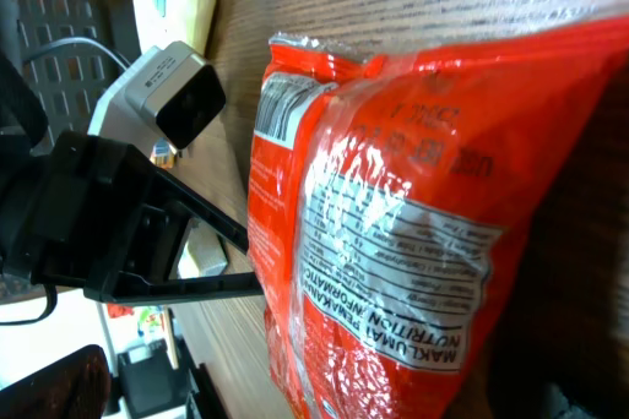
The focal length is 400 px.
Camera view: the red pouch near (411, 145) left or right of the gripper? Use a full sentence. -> To bring the tool in line with the red pouch near (411, 145), nudge it right.
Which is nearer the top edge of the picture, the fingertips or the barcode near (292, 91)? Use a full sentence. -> The barcode near (292, 91) is nearer the top of the picture than the fingertips.
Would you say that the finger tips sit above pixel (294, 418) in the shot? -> Yes.
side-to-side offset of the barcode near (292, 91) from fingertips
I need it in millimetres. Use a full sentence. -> The left-right offset of the barcode near (292, 91) with respect to the end effector is 2mm left.
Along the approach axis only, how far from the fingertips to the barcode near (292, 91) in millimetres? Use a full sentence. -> Moving straight along its axis, the tool tip reaches the level of the barcode near (292, 91) after 35mm.
